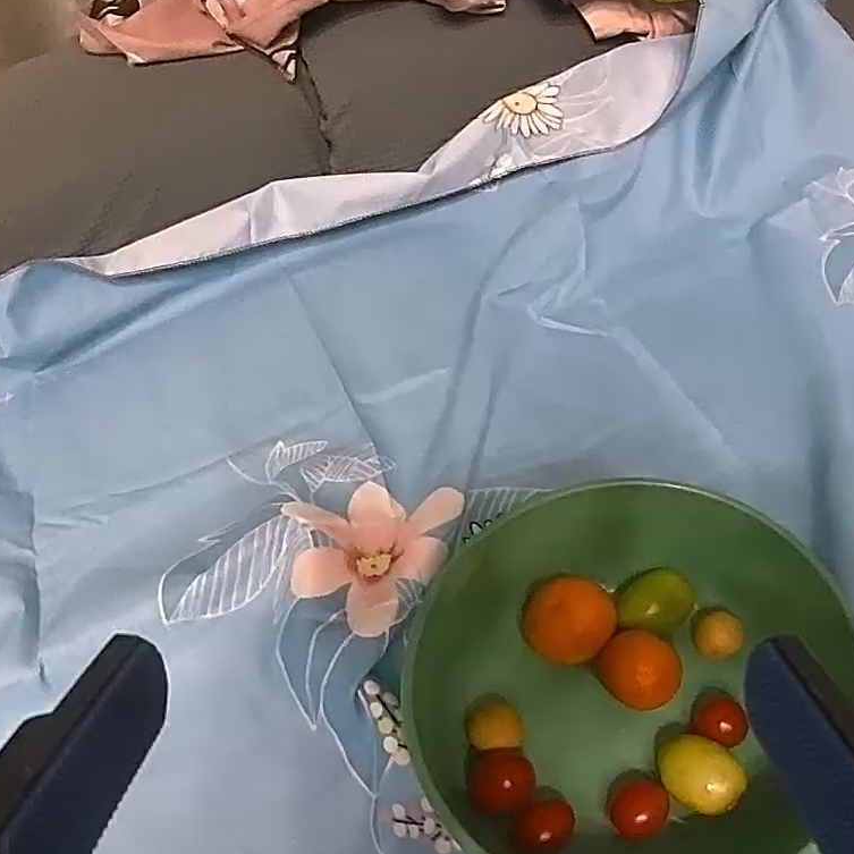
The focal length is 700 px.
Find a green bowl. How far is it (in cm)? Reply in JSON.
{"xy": [609, 529], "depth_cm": 34.3}
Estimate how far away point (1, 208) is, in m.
0.44
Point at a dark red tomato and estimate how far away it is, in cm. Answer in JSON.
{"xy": [502, 780], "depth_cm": 29.0}
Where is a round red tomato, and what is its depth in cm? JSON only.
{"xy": [717, 719], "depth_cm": 30.2}
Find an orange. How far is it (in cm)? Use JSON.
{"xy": [572, 616], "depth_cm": 32.8}
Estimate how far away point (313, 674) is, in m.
0.33
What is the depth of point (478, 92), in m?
0.55
